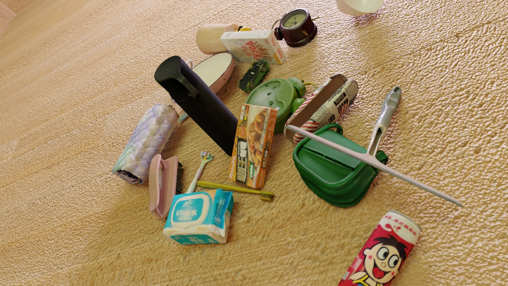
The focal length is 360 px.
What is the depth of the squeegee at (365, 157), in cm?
57.9
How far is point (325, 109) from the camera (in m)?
0.637
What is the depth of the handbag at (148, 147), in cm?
88.3
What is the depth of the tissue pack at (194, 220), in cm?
69.0
